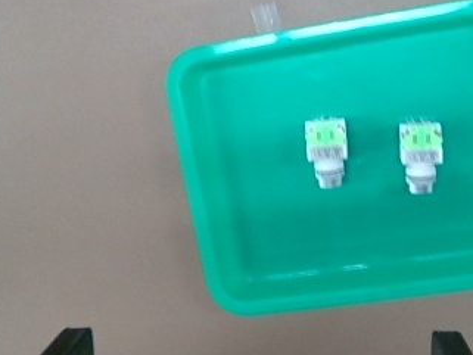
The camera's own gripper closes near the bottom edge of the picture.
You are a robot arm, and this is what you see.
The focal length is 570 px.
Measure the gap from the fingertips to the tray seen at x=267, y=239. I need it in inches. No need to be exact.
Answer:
16 in
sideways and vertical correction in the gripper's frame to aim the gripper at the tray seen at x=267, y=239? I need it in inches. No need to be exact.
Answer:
1 in to the left; 3 in down
